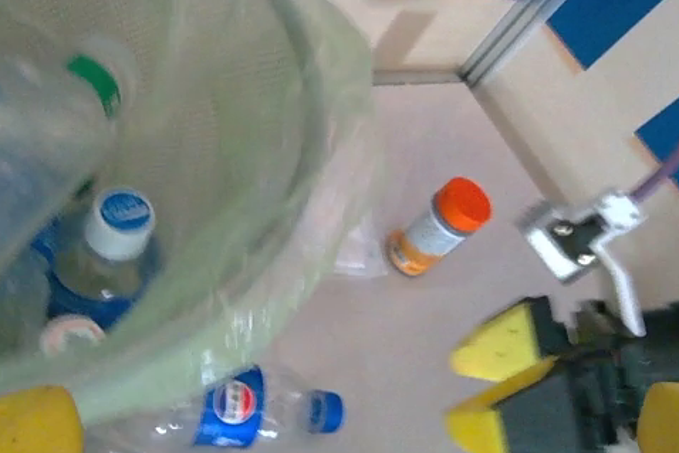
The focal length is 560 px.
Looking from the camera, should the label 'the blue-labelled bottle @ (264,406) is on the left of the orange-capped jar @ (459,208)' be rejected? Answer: No
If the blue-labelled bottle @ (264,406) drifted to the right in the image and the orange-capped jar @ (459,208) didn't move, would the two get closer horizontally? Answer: Yes
